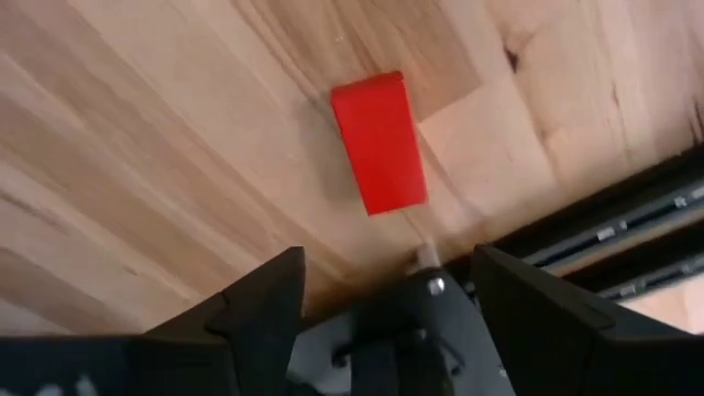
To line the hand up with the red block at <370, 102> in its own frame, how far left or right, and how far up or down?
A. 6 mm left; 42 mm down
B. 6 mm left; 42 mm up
B
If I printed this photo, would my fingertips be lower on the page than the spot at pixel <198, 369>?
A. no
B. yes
A
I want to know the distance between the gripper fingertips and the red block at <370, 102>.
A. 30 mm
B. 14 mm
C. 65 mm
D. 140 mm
C
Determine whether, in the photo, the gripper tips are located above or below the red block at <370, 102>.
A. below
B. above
A
